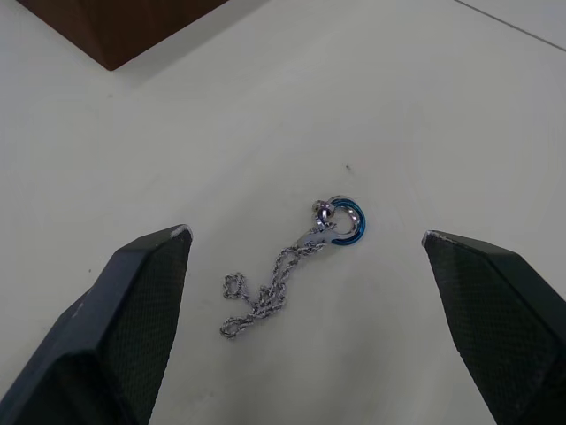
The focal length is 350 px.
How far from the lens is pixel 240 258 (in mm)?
145

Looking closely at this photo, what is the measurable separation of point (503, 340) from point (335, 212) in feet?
0.315

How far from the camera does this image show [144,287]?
6.7 centimetres

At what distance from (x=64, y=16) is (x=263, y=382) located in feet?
0.700

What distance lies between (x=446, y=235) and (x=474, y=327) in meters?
0.026

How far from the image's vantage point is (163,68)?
20.0 cm

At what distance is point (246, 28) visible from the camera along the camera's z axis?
0.221 m

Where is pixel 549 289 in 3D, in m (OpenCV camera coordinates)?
(0.051, 0.015, 0.065)

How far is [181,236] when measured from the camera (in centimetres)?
9.4

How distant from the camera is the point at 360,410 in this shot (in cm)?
11.4

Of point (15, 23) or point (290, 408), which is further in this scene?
point (15, 23)

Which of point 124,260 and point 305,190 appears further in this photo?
point 305,190

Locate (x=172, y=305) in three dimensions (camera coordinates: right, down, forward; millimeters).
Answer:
(-26, 22, 84)

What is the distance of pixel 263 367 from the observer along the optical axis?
0.123 meters

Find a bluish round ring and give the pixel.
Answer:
[360, 227]

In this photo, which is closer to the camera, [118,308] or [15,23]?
[118,308]

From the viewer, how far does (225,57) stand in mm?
207
